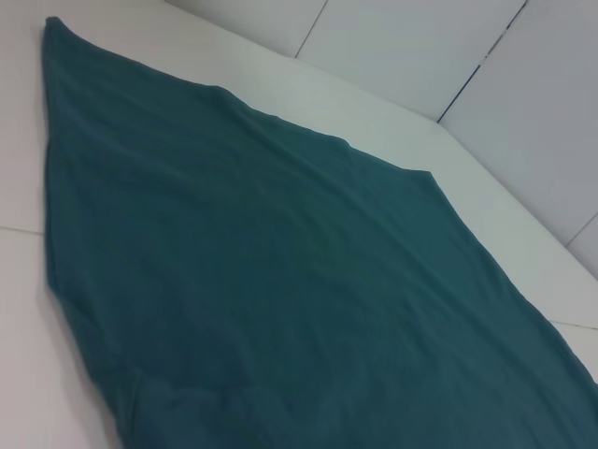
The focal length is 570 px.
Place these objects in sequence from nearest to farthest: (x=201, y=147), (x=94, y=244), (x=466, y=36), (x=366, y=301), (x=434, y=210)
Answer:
(x=94, y=244) < (x=366, y=301) < (x=201, y=147) < (x=434, y=210) < (x=466, y=36)

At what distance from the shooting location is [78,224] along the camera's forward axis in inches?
13.68

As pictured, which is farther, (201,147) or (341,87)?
(341,87)

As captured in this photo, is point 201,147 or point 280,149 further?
point 280,149

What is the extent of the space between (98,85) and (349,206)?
268 millimetres

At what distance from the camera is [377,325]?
0.439 meters

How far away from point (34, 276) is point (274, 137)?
36.7 cm

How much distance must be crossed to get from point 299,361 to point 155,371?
10.1 cm

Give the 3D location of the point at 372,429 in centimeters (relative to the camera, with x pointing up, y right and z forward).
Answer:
(-12.0, 4.7, 34.2)

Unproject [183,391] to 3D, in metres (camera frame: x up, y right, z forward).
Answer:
(-0.079, -0.053, 0.277)

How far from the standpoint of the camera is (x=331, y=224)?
0.536 meters

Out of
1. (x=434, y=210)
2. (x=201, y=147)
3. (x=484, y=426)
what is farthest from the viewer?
(x=434, y=210)

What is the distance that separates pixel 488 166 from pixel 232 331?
876 millimetres

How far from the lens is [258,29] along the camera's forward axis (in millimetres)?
926

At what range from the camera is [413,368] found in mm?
419

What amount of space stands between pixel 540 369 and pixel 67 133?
0.451 meters

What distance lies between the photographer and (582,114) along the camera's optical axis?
3.156ft

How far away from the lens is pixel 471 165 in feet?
3.483

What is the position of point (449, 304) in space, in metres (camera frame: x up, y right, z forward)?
(-0.072, 0.147, 0.538)

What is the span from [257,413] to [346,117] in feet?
2.102

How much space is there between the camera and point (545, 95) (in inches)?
40.26

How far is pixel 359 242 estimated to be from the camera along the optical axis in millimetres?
538
